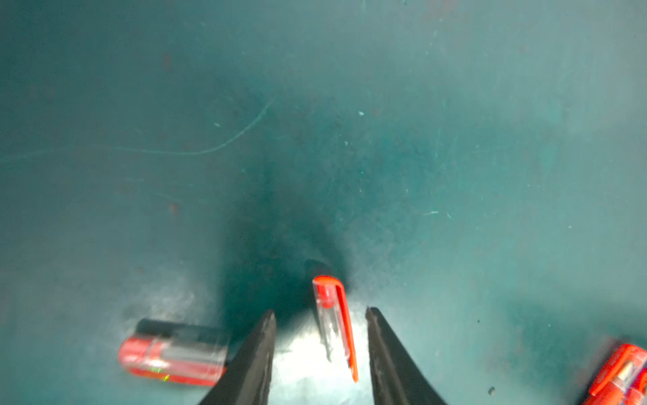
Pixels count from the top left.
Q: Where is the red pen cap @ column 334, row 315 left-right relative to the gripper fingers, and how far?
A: 0.6 centimeters to the right
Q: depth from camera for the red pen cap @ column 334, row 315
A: 10.0 centimeters
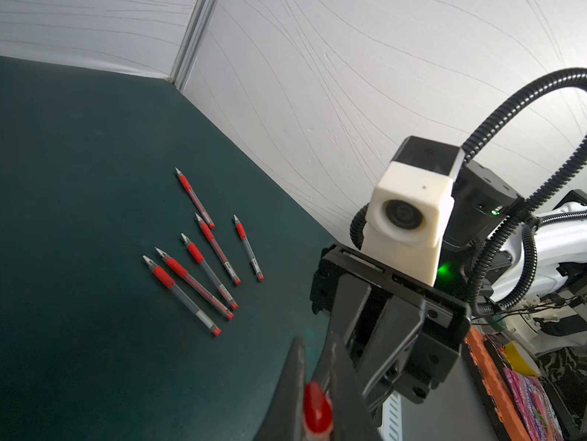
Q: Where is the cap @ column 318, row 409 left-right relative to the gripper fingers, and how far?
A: 0.1 centimeters to the right
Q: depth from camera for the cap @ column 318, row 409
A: 7.2 centimeters
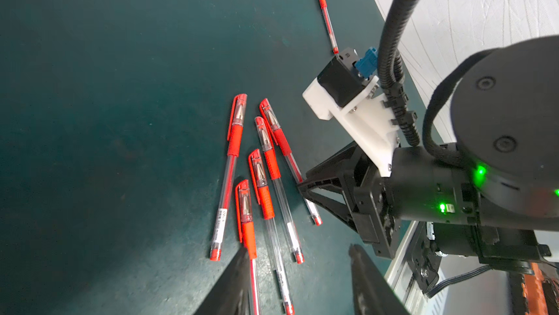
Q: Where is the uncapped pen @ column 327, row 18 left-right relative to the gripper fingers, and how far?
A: 4.8 centimeters to the right
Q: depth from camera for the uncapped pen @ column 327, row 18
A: 37.9 centimeters
